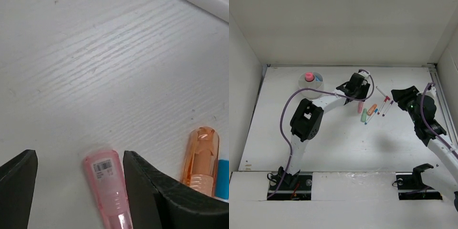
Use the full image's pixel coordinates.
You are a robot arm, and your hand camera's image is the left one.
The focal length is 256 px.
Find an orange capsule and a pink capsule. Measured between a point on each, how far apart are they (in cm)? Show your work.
Orange capsule: at (200, 156), depth ≈ 19.7 cm
Pink capsule: at (110, 203), depth ≈ 19.4 cm
Gap across the image ≈ 7.8 cm
Depth gap = 19.7 - 19.4 = 0.3 cm
Total distance = √(gap across the image² + depth gap²) = √(7.8² + 0.3²) = 7.8 cm
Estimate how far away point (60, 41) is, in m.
0.199
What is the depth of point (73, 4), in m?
0.199
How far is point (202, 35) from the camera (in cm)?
20.5
